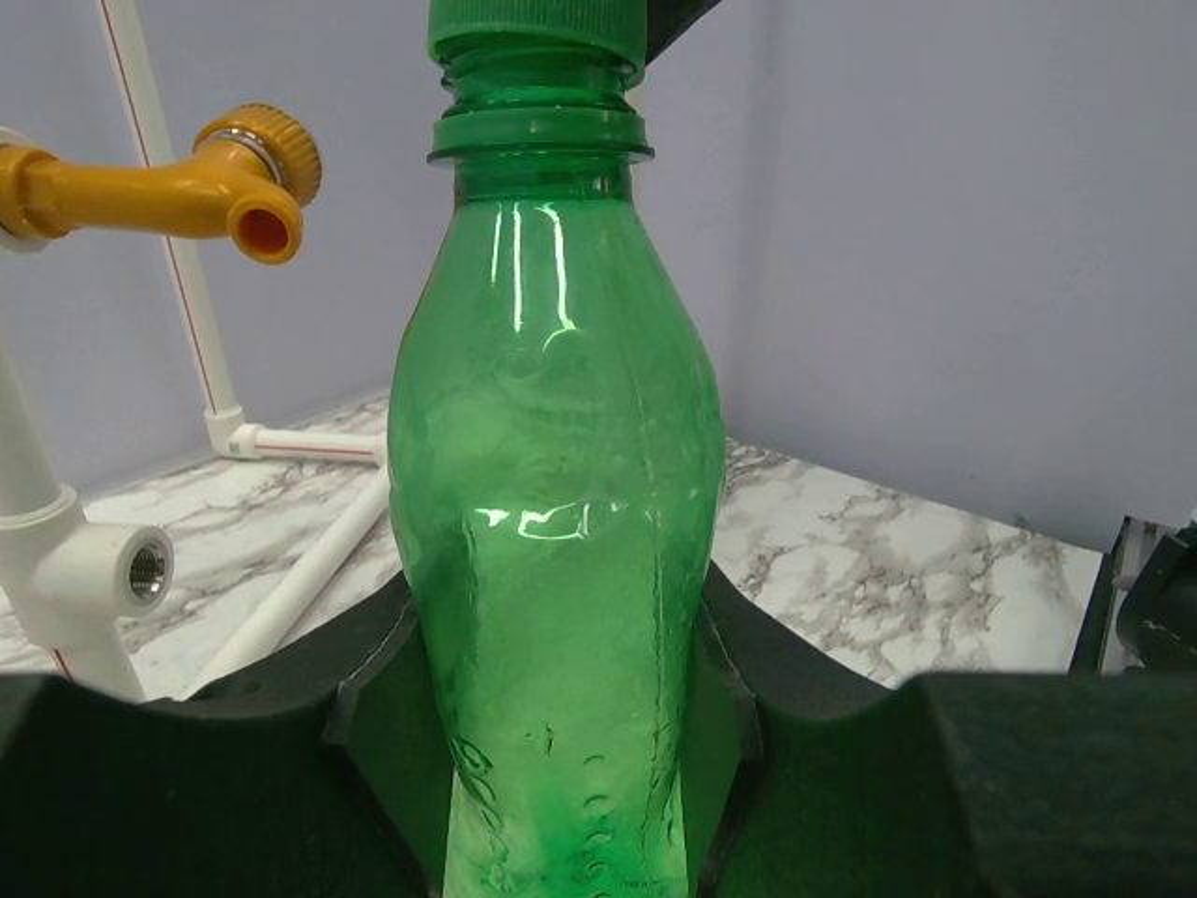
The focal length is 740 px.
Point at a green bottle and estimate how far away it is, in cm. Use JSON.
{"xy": [558, 429], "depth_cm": 9.2}
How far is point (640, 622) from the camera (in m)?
0.098
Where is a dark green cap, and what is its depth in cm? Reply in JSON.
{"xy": [612, 27], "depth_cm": 9.1}
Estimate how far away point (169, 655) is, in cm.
46.3
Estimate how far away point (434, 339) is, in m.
0.097
